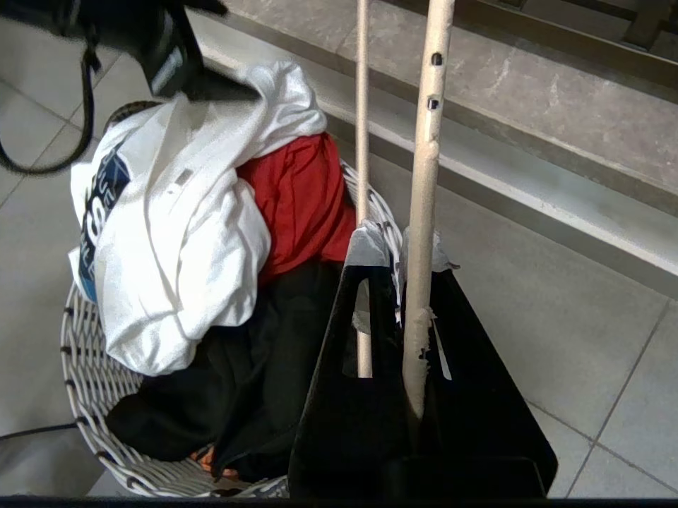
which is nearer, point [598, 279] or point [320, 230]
Point [320, 230].
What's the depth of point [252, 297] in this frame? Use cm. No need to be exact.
~40 cm.
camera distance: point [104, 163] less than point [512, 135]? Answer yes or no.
Yes.
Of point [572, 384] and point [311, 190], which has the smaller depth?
Point [311, 190].
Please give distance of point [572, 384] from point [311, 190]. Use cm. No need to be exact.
~49 cm.
